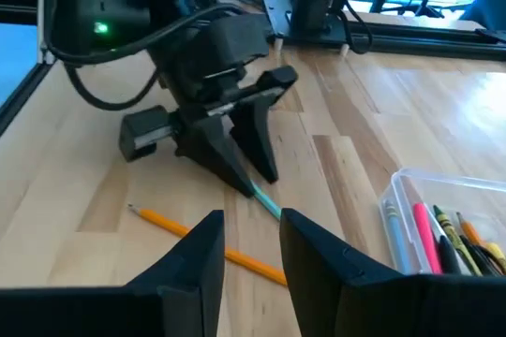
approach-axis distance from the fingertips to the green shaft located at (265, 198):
14.6 cm
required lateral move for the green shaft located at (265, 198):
Right
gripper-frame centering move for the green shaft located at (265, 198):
2.9 cm to the right / 6.2 cm down
